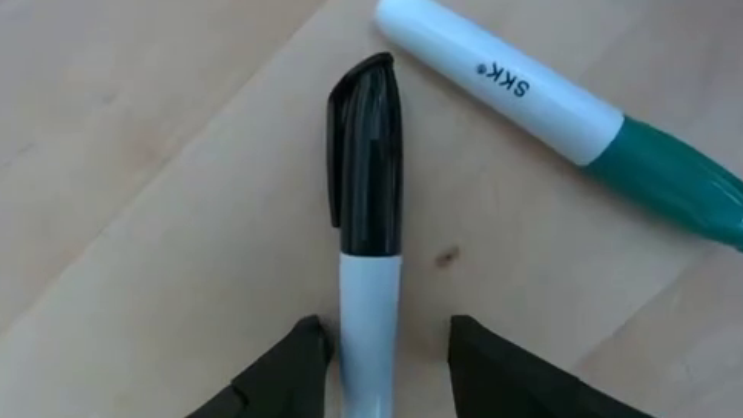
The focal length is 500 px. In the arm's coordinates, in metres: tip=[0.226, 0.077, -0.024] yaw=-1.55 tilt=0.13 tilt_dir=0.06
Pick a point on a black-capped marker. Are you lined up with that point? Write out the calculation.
Black-capped marker: pixel (364, 254)
Spot straight below the gripper: (379, 337)
Gap right in the picture ≈ -0.005 m
Gap up in the picture ≈ 0.022 m
Picture right, in the arm's axes = (cos(yaw), sin(yaw)) = (cos(-1.55), sin(-1.55)) = (0.021, -1.000)
Picture up, in the arm's axes = (-sin(yaw), cos(yaw)) = (1.000, 0.021)
Move = gap right · picture right + gap up · picture up = -0.005 · (0.021, -1.000) + 0.022 · (1.000, 0.021) = (0.022, 0.005) m
Goal = tip + move = (0.226, 0.077) + (0.022, 0.005) = (0.248, 0.082) m
Length of the move = √(0.022² + 0.005²) = 0.023 m
Lined up (within 0.02 m)? 0.023 ≥ 0.02, so no
